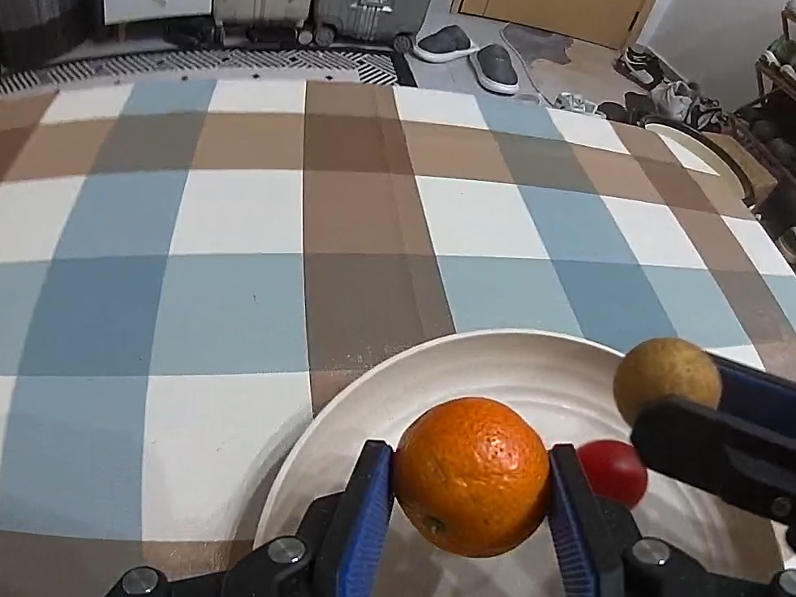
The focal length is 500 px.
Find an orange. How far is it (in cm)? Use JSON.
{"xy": [471, 470], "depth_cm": 10.3}
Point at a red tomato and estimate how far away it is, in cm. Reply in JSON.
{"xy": [611, 463], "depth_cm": 16.9}
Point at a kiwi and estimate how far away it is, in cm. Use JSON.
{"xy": [660, 368], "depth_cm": 11.4}
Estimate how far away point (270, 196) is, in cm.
24.0
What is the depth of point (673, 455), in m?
0.10
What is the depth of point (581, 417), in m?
0.20
